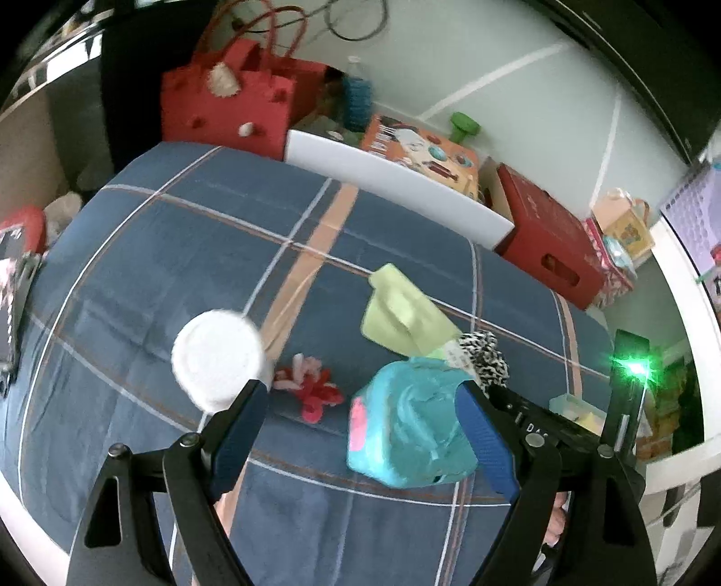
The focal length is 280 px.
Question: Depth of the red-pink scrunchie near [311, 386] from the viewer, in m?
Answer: It's roughly 0.210 m from the lens.

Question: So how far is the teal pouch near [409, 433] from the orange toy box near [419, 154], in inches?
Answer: roughly 18.8 in

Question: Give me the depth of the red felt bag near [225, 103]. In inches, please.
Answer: Estimated at 13.1 in.

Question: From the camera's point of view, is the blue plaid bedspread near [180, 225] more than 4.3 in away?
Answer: yes

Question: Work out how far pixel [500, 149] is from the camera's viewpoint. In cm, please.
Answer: I'd estimate 55.7 cm.

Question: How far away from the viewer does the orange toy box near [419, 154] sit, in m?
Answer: I'd estimate 0.448 m.

